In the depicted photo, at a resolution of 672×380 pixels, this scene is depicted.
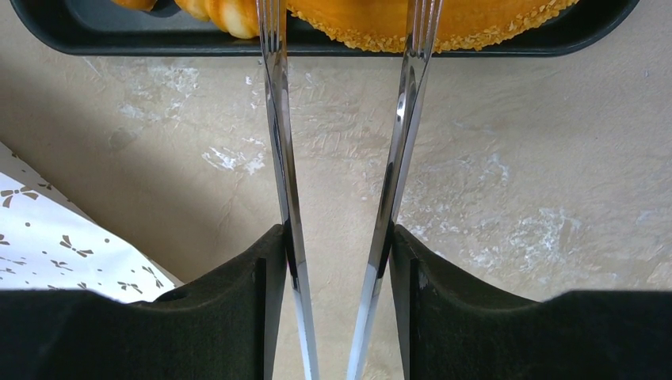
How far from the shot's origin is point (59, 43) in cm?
20.6

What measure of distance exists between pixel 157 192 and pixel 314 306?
14.6 cm

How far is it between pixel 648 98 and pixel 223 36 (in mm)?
244

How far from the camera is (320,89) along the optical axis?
0.213 m

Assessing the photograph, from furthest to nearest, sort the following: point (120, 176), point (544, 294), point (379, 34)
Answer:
point (120, 176) > point (544, 294) > point (379, 34)

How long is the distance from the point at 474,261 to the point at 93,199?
290mm

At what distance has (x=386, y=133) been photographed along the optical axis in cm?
21.5

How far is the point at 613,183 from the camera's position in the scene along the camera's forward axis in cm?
20.3

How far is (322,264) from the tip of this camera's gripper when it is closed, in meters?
0.108

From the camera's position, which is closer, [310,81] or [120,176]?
[310,81]

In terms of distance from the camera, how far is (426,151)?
0.214 meters

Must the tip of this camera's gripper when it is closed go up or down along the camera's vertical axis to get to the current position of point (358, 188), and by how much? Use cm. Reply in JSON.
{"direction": "up", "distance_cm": 2.0}

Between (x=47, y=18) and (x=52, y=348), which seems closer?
(x=52, y=348)

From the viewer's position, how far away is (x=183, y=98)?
0.228m

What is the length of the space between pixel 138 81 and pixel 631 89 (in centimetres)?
30.2

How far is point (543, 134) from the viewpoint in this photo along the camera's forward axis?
0.201m

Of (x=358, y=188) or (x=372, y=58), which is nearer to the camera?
(x=372, y=58)

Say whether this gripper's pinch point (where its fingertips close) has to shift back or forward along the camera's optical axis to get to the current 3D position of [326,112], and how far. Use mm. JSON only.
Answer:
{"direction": "forward", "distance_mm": 67}

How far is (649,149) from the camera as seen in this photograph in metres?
0.194

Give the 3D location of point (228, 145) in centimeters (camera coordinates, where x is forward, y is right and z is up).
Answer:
(23.4, -7.8, 3.4)

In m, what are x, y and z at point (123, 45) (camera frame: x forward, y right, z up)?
(0.202, -0.131, 0.089)

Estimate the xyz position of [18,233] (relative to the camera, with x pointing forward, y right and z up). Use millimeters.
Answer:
(191, -183, -22)

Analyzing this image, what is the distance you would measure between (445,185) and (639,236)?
0.123m

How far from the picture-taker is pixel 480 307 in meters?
0.061

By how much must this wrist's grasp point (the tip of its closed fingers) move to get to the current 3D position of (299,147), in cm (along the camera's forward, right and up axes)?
(7.7, -2.6, 4.7)

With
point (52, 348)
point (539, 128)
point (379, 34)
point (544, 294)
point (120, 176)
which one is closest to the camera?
point (52, 348)

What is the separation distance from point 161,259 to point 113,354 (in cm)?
26.2
